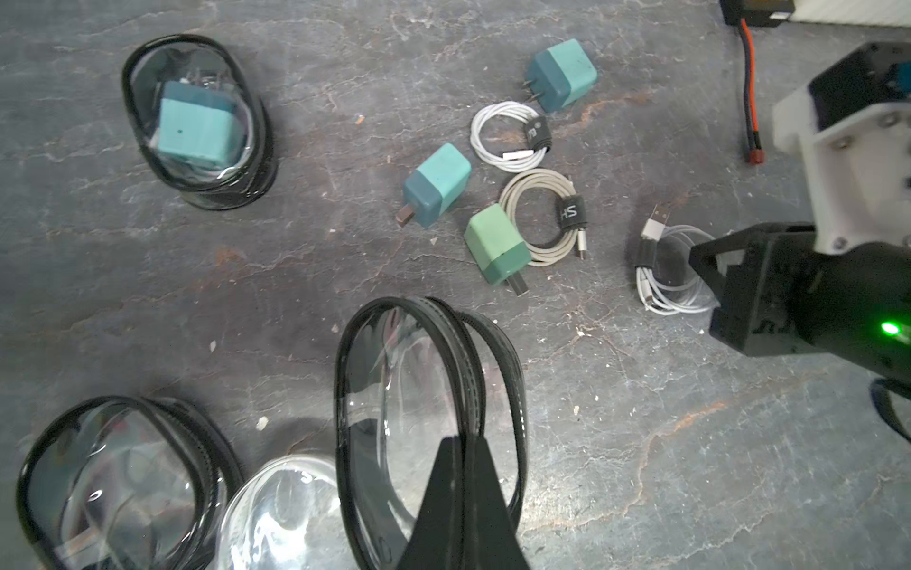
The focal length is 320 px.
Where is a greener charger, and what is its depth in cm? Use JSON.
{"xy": [498, 244], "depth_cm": 21.7}
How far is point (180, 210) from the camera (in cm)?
23.0
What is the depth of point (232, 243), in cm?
23.1
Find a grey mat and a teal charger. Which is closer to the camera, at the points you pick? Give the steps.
Grey mat: at (641, 444), depth ≈ 25.0 cm
Teal charger: at (436, 185), depth ≈ 21.7 cm
Compare the depths: 21.7 < 25.0
Closer to the camera: teal charger
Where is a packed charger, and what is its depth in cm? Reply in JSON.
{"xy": [196, 129], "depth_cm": 21.1}
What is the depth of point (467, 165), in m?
0.226
